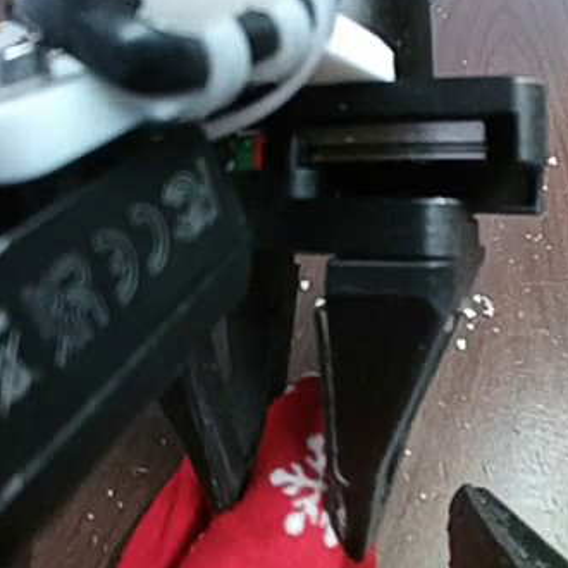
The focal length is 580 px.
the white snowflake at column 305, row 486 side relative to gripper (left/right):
Right
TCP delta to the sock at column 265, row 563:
1 centimetre right / 2 centimetres down / 0 centimetres forward
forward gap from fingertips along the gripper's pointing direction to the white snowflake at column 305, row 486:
2 centimetres
